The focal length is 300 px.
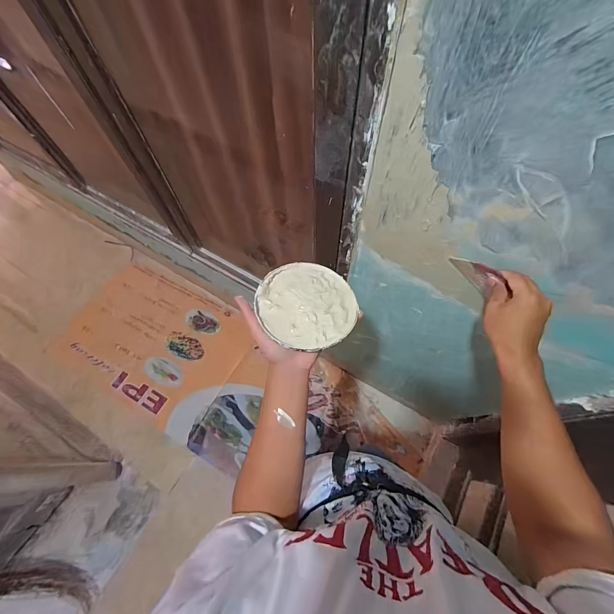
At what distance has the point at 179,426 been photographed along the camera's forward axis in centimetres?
137.4

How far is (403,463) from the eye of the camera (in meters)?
1.311

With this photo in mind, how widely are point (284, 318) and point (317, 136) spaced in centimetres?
32.2

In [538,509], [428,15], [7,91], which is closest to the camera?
[428,15]

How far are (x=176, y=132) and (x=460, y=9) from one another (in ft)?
3.147

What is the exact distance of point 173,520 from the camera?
1220 mm

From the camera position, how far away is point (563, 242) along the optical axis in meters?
0.414

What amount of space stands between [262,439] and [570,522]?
373mm

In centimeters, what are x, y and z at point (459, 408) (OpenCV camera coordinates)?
(58.8, 39.1, 115.5)

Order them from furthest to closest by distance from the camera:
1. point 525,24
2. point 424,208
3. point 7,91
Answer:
point 7,91 > point 424,208 > point 525,24

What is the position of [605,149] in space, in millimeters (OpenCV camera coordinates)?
(313, -166, 315)

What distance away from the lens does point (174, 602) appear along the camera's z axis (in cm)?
24.9

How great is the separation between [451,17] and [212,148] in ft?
3.224

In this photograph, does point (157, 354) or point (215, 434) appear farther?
point (157, 354)

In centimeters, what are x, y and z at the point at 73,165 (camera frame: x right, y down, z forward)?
(-114.2, -69.2, 146.7)

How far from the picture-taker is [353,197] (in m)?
0.566

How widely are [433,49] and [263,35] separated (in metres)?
0.532

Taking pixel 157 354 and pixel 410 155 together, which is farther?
pixel 157 354

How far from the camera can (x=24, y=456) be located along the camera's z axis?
976mm

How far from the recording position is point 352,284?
818mm

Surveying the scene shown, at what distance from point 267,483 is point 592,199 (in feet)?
1.777

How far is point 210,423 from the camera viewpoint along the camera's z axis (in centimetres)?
137.7

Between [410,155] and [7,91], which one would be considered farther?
[7,91]
